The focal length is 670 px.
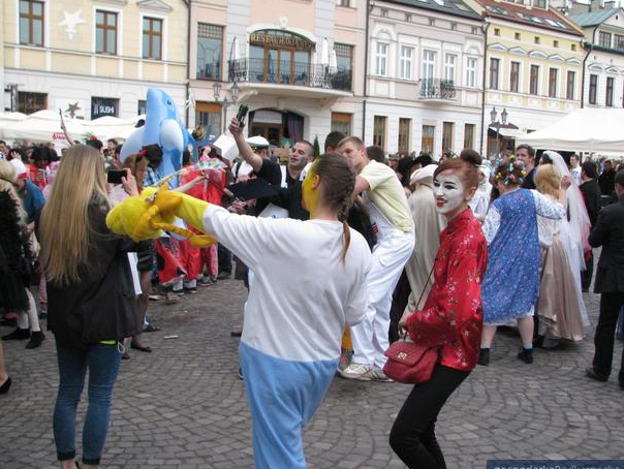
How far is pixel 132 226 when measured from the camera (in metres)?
2.80

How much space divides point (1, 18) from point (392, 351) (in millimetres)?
26076

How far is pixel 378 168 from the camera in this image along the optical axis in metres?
5.73

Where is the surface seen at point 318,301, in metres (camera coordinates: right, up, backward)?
(0.03, -0.28, -2.82)

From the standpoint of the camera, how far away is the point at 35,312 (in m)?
6.83

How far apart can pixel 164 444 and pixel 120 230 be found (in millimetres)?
2022

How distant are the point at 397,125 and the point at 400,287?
28.8 metres

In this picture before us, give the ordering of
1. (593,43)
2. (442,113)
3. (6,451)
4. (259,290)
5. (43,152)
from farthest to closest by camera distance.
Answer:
(593,43) → (442,113) → (43,152) → (6,451) → (259,290)

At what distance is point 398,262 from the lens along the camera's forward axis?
229 inches

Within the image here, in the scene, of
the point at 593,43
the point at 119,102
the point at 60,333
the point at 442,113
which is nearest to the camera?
the point at 60,333

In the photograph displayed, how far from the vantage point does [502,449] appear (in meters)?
4.52

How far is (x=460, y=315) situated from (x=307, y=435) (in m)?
1.93

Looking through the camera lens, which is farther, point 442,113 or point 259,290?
point 442,113

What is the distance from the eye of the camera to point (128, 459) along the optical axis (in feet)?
13.8

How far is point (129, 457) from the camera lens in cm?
425

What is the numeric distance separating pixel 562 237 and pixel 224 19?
24871 millimetres

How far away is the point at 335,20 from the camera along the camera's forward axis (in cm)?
3228

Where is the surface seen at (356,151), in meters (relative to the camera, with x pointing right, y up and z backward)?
(0.39, 0.71, -5.79)

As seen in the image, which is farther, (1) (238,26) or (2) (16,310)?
(1) (238,26)

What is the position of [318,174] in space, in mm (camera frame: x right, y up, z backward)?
(29, 260, -2907)

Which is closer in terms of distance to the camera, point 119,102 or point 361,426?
point 361,426

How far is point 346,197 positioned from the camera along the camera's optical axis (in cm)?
295

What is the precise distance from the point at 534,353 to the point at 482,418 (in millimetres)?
2302
